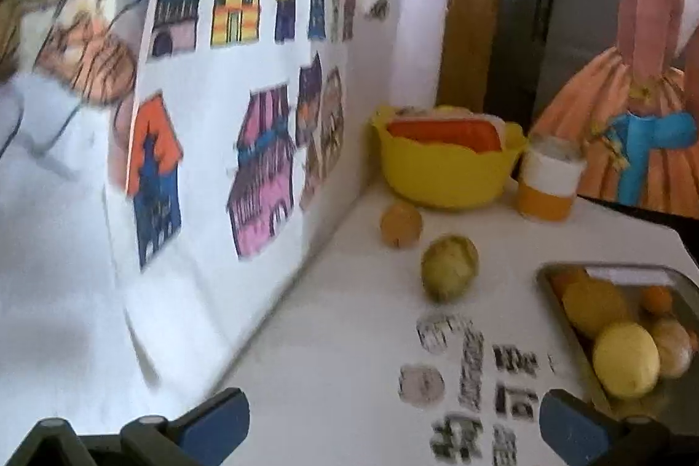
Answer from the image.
**Which of the two, the small brown round fruit at (402, 223) or the orange-and-white cup at (552, 167), is physically smaller? Answer in JSON.**
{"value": "small brown round fruit"}

**If the orange dress at (692, 181) stays put, which way does the orange-and-white cup at (552, 167) go to reach it, right or left? Answer in JSON.**
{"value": "right"}

**Is the orange-and-white cup at (552, 167) found to the left or right of the small brown round fruit at (402, 223) in this wrist-cam image? Answer in JSON.**
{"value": "right"}

**Depth from the camera, the small brown round fruit at (402, 223) as reference: is the orange dress at (692, 181) farther or closer? Answer in JSON.**
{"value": "farther"}

**To end up at the orange dress at (692, 181), should the yellow bowl at (436, 176) be nudged left or right? Answer in JSON.**
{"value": "right"}

**From where the camera sits, is the orange dress at (692, 181) farther or closer than the orange-and-white cup at (552, 167)? Answer in JSON.**
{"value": "farther"}

